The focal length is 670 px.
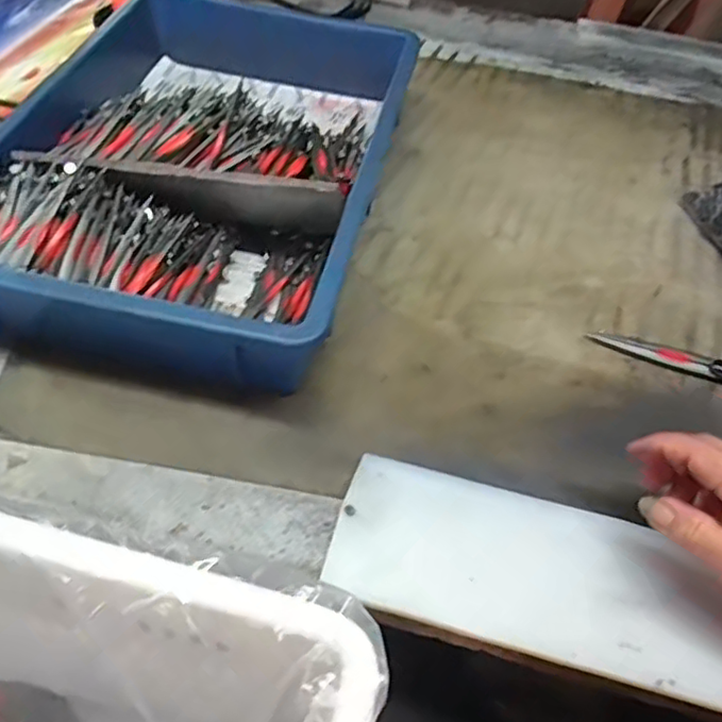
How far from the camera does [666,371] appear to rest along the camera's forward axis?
503 millimetres

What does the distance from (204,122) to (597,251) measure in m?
0.35

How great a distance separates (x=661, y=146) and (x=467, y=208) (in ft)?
0.85

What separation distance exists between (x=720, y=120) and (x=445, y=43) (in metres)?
0.33

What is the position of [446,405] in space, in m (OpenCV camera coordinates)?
(0.060, 0.032, 0.468)

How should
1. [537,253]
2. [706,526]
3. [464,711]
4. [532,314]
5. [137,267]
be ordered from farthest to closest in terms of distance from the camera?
1. [537,253]
2. [532,314]
3. [137,267]
4. [464,711]
5. [706,526]

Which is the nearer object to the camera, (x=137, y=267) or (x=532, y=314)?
(x=137, y=267)

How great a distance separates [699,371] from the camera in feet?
1.63

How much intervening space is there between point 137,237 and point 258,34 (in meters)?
0.35

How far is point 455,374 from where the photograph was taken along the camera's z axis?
1.581 feet

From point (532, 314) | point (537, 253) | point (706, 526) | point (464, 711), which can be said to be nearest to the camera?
point (706, 526)

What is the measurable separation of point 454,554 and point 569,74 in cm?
64.3

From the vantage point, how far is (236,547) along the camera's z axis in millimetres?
384

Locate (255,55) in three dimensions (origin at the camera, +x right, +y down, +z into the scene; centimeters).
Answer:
(-11.3, -32.6, 72.0)

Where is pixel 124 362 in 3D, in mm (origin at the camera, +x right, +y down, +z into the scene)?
(-165, 1, 460)

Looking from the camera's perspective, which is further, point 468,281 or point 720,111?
point 720,111

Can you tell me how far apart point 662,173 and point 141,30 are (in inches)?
21.70

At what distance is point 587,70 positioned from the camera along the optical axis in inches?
32.18

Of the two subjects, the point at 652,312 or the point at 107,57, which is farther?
the point at 107,57

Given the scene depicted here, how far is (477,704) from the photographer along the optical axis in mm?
427

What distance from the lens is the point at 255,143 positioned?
1.834ft

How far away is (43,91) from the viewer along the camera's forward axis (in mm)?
555

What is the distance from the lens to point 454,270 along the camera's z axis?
55.3 cm
